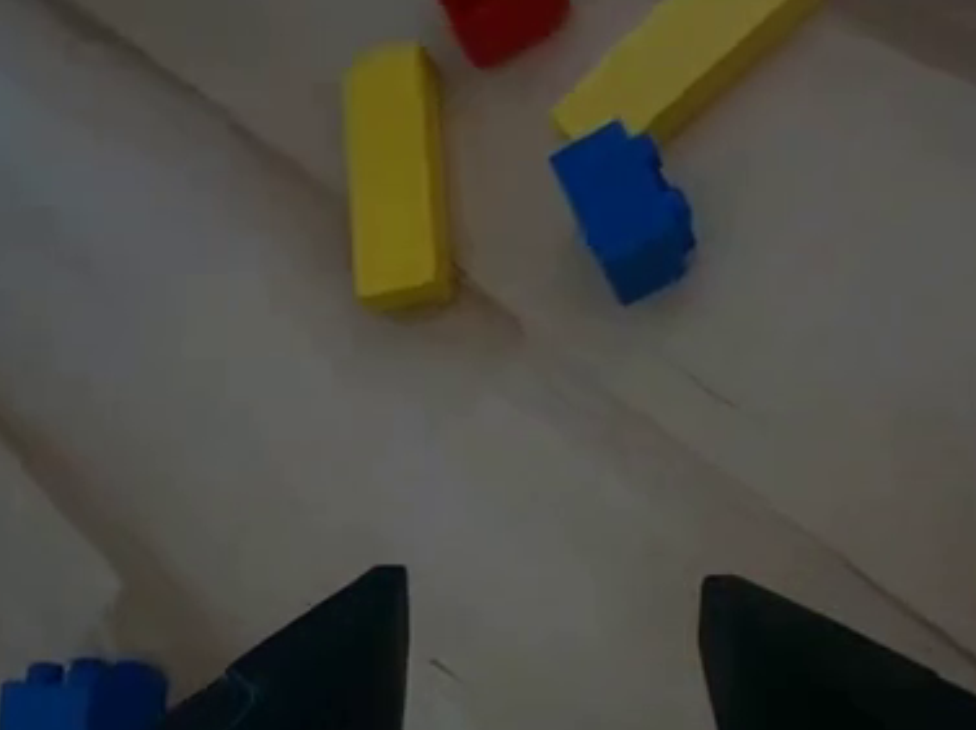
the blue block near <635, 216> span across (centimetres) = 2.3
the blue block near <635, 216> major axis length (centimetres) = 4.2
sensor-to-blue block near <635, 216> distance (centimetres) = 19.2
